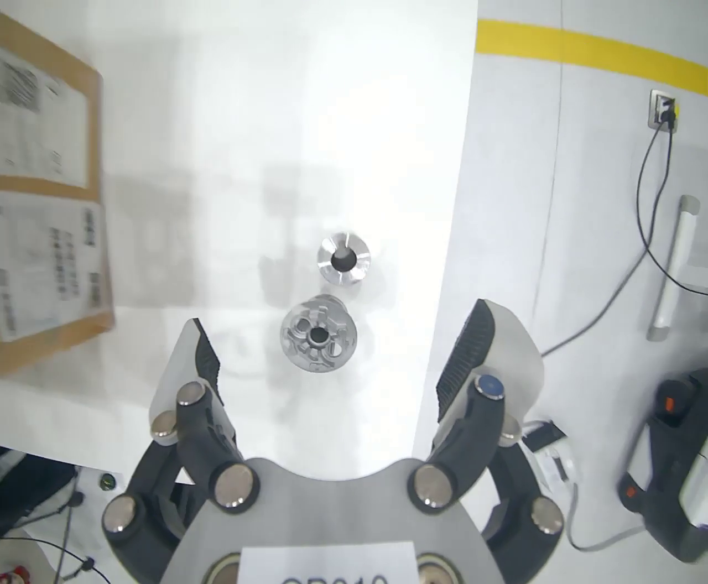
depth of the spot at pixel (428, 248)
Report lengths in inches. Format: JSON
Answer: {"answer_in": 9.6}
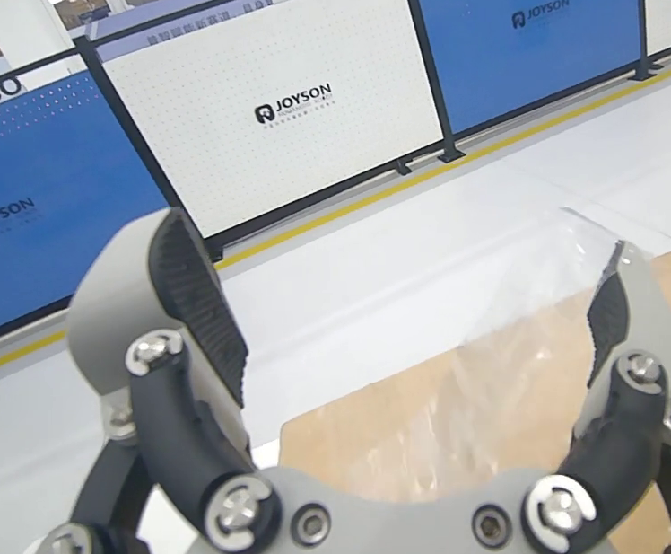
depth of the spot at pixel (210, 228)
Report lengths in inches. Format: JSON
Answer: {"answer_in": 94.7}
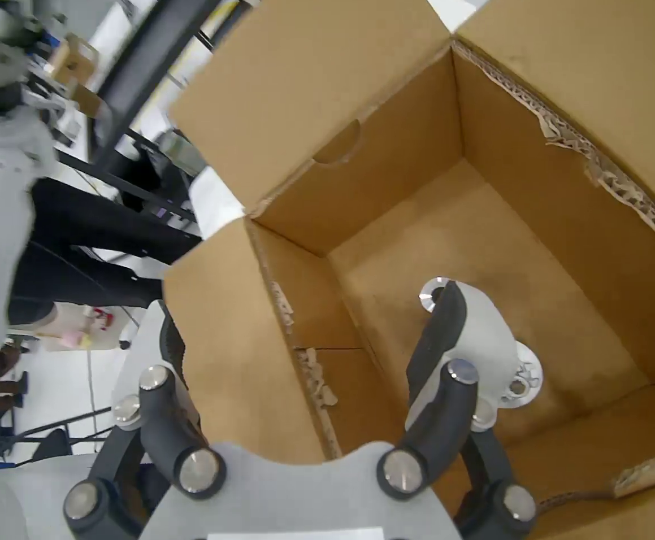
depth of the spot at pixel (261, 321)
Report lengths in inches. Format: JSON
Answer: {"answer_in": 9.1}
